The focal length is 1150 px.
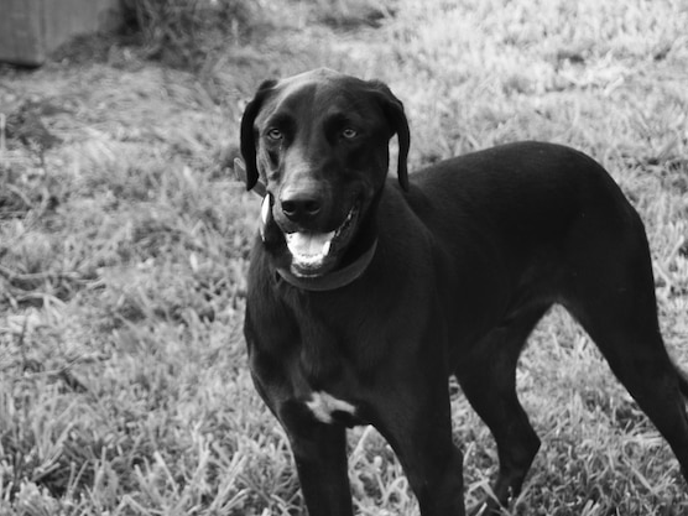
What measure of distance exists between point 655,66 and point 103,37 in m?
3.42

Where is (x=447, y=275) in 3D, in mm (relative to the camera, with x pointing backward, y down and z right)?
(-3437, 52, 309)

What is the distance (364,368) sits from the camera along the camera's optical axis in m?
3.16

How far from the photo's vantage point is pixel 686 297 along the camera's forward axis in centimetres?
512

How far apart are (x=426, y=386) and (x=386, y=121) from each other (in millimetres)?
736

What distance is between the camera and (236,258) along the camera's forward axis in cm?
568

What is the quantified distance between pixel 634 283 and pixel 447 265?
0.67 metres

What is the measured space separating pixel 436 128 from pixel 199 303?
1728 mm

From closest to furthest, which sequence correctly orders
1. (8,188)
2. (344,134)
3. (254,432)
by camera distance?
(344,134) < (254,432) < (8,188)

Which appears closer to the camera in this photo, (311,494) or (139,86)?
(311,494)

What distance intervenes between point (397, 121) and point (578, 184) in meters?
0.85

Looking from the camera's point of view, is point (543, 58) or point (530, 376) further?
point (543, 58)

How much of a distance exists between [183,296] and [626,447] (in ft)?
7.10

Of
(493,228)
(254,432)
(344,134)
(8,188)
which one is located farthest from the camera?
(8,188)

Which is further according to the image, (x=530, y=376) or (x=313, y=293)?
(x=530, y=376)

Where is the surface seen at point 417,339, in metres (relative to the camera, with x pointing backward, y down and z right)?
(-3.19, 0.23, 0.20)

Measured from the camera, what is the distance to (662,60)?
266 inches

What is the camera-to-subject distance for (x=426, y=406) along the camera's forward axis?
3163mm

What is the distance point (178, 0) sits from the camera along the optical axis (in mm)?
7320

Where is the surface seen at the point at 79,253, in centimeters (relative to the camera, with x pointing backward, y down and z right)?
(-579, -2, -132)

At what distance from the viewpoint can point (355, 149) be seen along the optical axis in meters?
3.01

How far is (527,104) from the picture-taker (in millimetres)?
6439

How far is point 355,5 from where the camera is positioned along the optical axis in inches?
308
